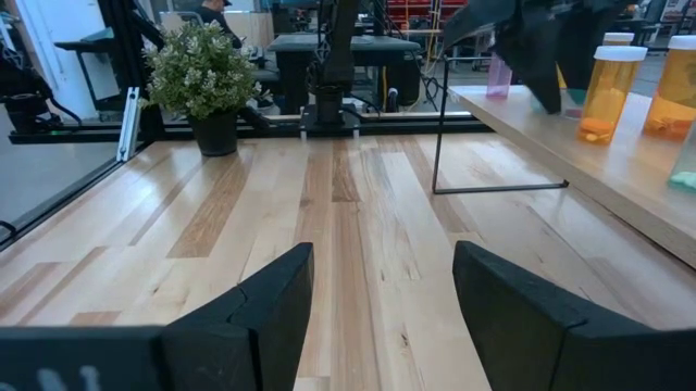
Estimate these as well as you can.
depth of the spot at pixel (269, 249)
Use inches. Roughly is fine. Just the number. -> 15
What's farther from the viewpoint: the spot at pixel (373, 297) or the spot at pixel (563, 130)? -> spot at pixel (373, 297)
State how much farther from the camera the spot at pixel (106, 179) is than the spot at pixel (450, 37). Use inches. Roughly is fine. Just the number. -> 10
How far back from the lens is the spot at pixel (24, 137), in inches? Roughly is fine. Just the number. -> 28
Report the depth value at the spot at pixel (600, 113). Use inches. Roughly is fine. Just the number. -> 9
